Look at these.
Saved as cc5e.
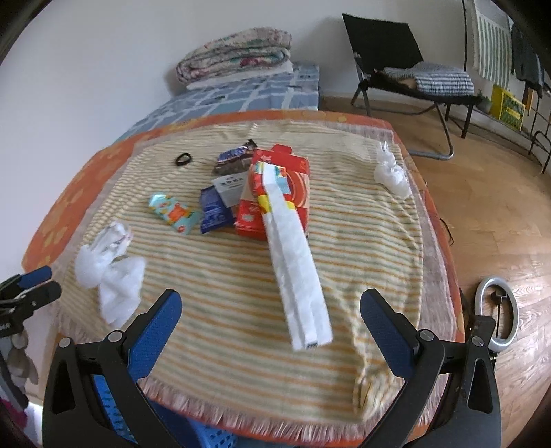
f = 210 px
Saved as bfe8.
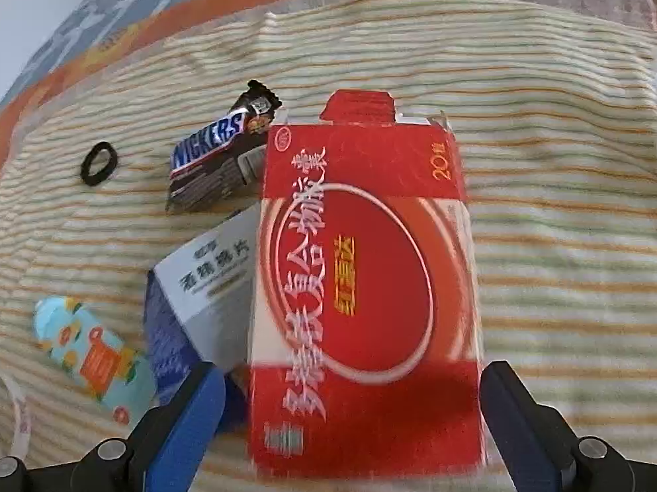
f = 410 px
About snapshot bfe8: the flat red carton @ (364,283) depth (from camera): 5.2 inches
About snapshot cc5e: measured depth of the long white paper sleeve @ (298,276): 7.1 inches
